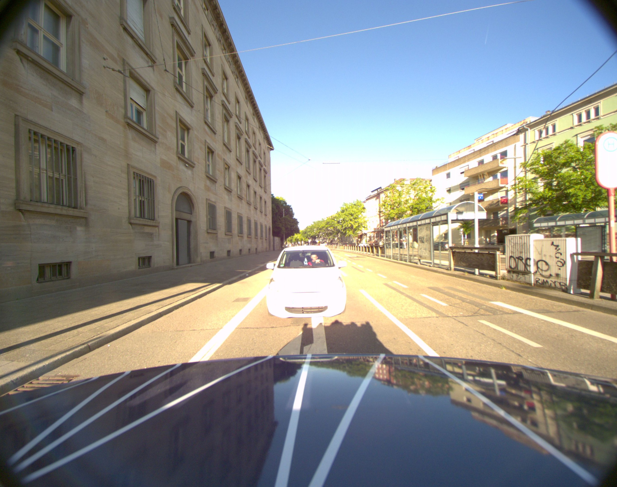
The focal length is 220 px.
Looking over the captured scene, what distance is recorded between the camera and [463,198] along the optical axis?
3681cm

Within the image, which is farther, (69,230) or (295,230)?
(295,230)

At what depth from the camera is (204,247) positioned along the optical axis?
1518cm

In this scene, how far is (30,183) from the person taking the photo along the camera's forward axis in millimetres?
5748

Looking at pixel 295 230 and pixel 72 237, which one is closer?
pixel 72 237

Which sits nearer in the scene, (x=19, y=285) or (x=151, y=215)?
(x=19, y=285)

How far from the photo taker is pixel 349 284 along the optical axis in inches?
338

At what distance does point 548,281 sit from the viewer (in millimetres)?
5639

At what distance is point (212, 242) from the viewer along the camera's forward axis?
16.4 metres

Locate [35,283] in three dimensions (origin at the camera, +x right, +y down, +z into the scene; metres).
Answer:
(-7.44, 1.01, 5.87)

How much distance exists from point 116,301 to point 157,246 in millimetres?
5024

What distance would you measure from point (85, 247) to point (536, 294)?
13.6m

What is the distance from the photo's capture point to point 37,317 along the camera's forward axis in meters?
4.79

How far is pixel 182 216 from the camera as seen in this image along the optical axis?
13046 mm

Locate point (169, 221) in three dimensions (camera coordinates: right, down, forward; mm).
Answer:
(-7400, -1319, 11469)

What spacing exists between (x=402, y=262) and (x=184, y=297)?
12.7 m

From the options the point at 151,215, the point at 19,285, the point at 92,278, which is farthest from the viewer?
the point at 151,215

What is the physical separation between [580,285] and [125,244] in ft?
46.6

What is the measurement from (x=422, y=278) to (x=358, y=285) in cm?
309

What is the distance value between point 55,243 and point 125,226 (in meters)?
2.46

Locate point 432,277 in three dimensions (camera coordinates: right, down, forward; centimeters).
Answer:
(529, 134, 934)

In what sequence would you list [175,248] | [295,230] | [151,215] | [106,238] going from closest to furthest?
1. [106,238]
2. [151,215]
3. [175,248]
4. [295,230]

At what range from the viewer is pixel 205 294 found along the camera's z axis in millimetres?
7355
